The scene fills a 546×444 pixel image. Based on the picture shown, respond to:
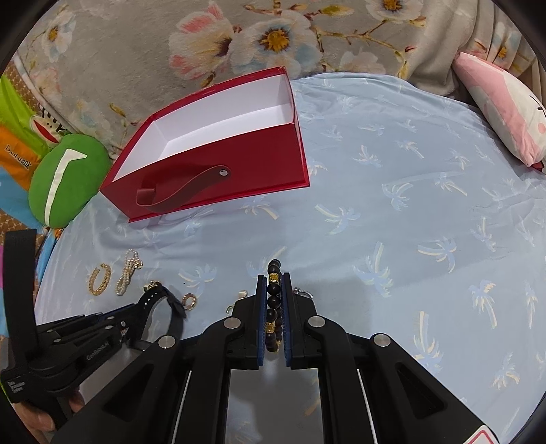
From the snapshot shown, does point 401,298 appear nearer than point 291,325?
No

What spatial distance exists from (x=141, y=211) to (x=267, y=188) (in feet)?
0.721

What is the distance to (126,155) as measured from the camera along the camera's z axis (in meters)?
0.323

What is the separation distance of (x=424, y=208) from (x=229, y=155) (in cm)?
23.7

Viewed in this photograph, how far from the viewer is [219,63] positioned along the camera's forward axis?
1.251ft

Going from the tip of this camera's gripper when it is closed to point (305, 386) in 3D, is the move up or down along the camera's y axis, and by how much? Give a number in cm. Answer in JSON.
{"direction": "down", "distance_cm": 8.8}

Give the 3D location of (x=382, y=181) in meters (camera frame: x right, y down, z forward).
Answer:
(0.140, -0.061, 0.243)

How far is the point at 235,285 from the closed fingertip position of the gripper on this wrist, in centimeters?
8.7

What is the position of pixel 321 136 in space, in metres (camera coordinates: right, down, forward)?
(0.081, -0.158, 0.332)

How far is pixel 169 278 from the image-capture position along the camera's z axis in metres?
0.228

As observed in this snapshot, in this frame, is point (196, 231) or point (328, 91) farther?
point (328, 91)

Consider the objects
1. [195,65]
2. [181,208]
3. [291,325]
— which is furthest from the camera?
[195,65]

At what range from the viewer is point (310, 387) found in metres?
0.131

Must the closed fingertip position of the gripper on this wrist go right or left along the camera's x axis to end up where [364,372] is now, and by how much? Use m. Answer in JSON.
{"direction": "right", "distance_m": 0.031}

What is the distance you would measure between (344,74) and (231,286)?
53.8cm

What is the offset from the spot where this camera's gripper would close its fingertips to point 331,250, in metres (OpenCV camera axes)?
(0.056, -0.016, 0.075)

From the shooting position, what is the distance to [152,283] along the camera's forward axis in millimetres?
228

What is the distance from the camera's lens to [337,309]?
167 mm

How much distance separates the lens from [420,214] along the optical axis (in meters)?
0.200

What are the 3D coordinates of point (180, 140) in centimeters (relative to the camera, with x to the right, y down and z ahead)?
(-22.2, -20.9, 43.3)

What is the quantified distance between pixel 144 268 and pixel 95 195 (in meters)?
0.470

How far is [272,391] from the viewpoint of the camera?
135 mm

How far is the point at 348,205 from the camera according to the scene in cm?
23.3

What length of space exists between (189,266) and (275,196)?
0.137 meters

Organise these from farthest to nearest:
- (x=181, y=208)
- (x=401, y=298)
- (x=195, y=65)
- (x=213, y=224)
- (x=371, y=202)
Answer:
(x=195, y=65) > (x=181, y=208) > (x=213, y=224) > (x=371, y=202) > (x=401, y=298)

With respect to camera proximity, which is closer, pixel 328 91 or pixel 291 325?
pixel 291 325

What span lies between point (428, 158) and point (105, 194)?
0.518 meters
